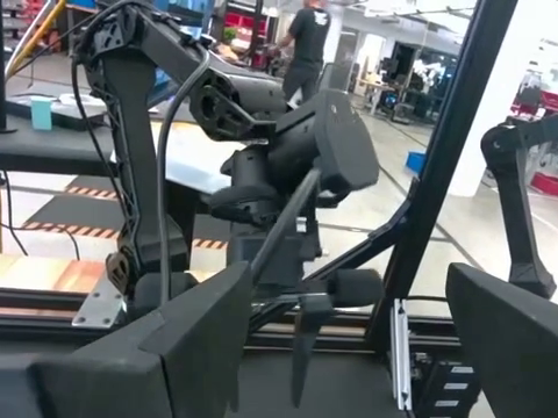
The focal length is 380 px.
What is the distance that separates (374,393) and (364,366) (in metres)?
0.048

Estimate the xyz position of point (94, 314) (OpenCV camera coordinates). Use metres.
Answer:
(-0.254, 0.146, 0.548)

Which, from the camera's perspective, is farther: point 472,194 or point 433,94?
point 433,94

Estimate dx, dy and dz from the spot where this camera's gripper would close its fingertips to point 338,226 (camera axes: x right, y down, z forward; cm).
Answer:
(46.5, 12.4, 288.9)

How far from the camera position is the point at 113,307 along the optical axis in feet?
1.850

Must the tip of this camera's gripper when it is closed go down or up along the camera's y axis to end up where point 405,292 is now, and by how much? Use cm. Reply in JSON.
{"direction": "down", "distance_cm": 10.4}

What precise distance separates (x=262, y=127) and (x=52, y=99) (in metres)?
0.758

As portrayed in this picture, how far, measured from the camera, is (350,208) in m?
3.363

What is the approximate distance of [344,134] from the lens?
267mm

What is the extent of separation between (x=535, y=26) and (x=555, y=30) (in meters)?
1.444

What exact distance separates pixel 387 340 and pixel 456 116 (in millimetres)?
351

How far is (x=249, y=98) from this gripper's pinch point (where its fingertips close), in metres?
0.238

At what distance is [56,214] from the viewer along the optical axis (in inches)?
93.67

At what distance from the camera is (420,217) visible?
0.496m

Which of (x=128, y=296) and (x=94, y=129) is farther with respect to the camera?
(x=94, y=129)

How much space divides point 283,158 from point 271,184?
2.6 cm

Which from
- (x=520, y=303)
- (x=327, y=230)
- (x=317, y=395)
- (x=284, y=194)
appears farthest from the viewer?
(x=327, y=230)

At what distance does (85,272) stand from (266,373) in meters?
0.358

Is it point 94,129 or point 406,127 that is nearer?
point 94,129

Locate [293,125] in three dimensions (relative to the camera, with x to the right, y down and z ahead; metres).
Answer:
(0.012, -0.063, 0.287)

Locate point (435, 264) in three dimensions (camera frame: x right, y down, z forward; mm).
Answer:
(1167, 411, 2697)

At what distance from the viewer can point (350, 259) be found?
0.520m

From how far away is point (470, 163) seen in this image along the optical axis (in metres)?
3.814

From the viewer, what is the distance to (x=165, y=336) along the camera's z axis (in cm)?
6.6

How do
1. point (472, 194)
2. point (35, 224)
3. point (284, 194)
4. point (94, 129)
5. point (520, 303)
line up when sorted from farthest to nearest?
point (472, 194) → point (35, 224) → point (94, 129) → point (284, 194) → point (520, 303)

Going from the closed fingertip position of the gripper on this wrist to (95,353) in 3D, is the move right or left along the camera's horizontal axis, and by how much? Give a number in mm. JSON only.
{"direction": "left", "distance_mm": 49}

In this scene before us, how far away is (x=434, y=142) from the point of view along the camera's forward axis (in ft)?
1.522
